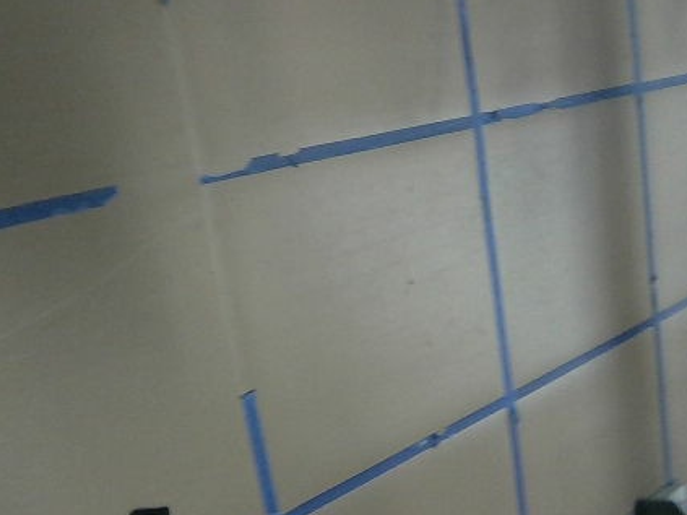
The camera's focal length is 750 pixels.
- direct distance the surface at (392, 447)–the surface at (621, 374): 31 cm
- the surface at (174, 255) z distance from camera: 45 cm
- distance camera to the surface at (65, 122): 40 cm
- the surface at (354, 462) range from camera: 55 cm
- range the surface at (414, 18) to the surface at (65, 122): 27 cm
